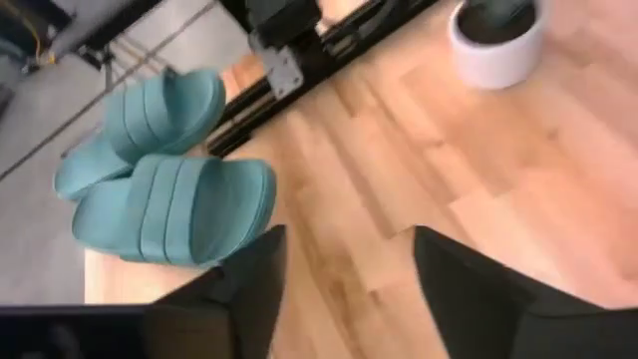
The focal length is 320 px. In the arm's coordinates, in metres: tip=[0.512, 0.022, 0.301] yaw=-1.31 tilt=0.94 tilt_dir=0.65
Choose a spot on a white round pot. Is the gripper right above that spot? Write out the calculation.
White round pot: pixel (494, 40)
Going straight down, the gripper lands at: (459, 316)
Gap right in the picture: about 0.100 m
Gap up in the picture: about 0.273 m
Picture right, in the arm's axes = (cos(yaw), sin(yaw)) = (cos(-1.31), sin(-1.31)) = (0.258, -0.966)
Picture up, in the arm's axes = (-sin(yaw), cos(yaw)) = (0.966, 0.258)
Move = gap right * picture right + gap up * picture up = 0.100 * (0.258, -0.966) + 0.273 * (0.966, 0.258) = (0.290, -0.026) m
Target = tip + move = (0.512, 0.022) + (0.290, -0.026) = (0.802, -0.004) m
Distance to move = sqrt(0.290^2 + (-0.026)^2) = 0.291 m
Lined up (within 0.02 m)? 0.291 >= 0.02, so no
